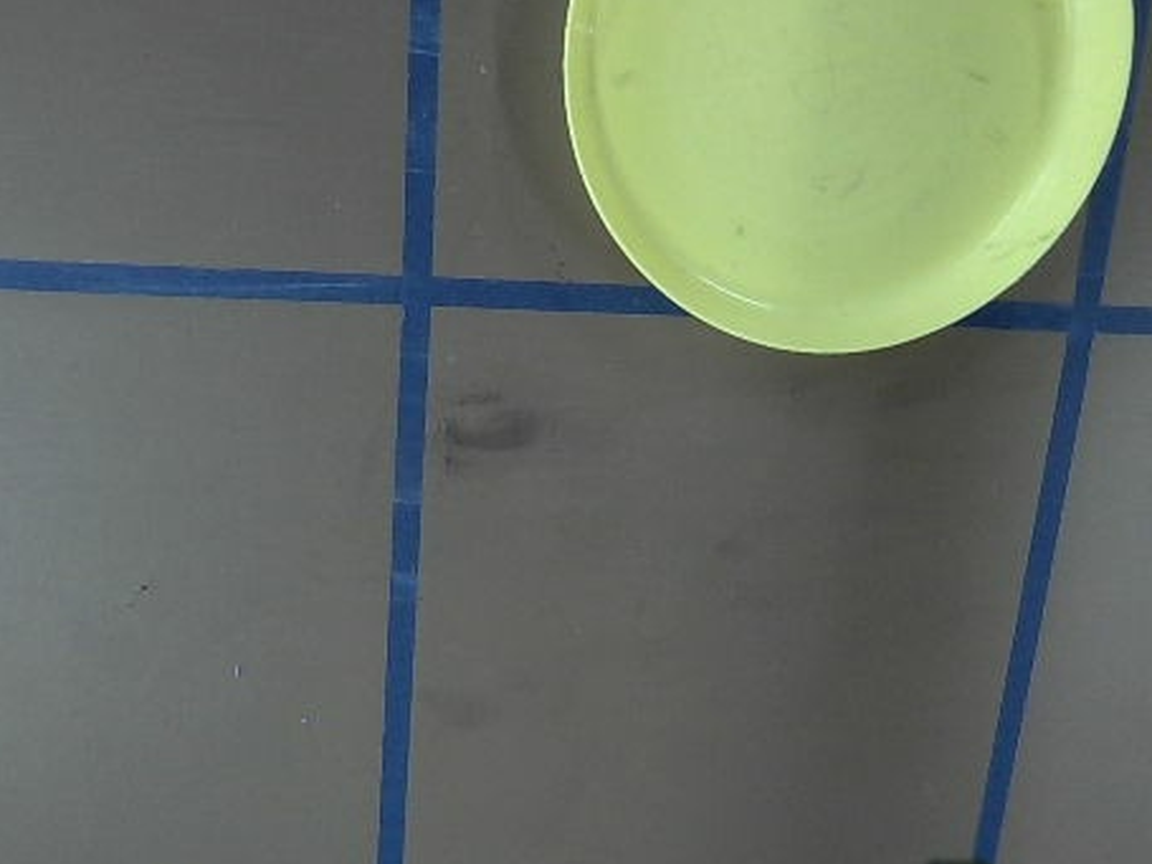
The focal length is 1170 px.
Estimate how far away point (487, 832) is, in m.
0.456
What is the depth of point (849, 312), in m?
0.405
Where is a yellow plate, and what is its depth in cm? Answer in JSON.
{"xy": [849, 59], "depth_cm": 39.0}
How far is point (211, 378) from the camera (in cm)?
40.4
